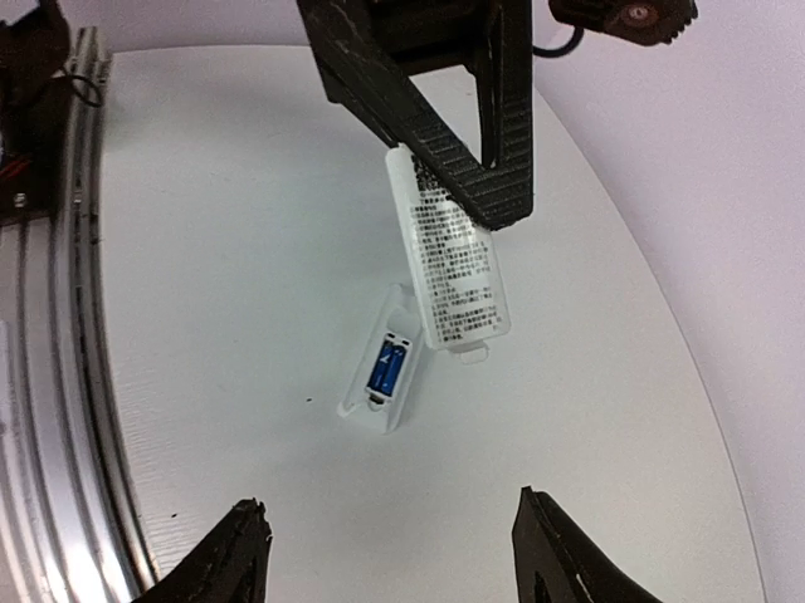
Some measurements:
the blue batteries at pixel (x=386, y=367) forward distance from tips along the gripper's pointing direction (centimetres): 22.6
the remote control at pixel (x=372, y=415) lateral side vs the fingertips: left
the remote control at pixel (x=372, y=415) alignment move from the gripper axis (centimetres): left by 1.4 and down by 14.4
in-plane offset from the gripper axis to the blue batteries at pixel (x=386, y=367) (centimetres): left by 0.2 and down by 11.3
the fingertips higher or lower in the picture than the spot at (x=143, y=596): higher
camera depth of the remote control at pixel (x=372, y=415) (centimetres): 34.0
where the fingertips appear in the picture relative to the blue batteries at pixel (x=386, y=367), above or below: below
